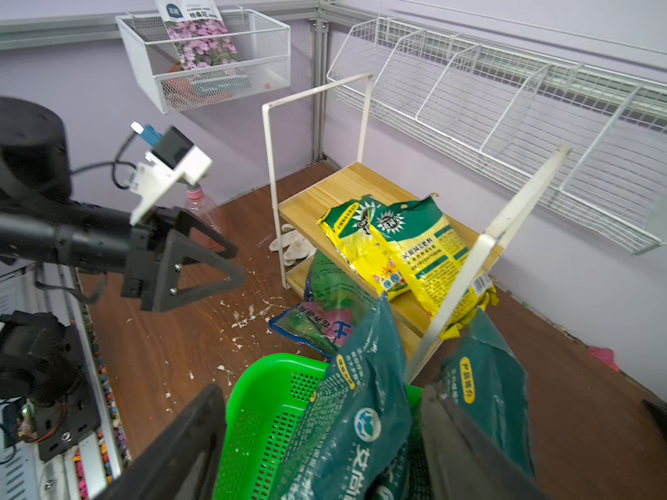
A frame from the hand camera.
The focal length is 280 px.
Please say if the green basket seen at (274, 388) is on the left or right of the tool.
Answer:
Left
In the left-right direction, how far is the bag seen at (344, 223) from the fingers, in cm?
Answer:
2.9 cm right
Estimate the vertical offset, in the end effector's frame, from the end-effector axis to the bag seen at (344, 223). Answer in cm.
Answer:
5.5 cm down
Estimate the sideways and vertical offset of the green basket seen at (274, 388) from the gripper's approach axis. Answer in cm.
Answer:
7.1 cm left, 28.3 cm down
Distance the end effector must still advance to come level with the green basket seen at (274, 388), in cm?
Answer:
Roughly 22.4 cm
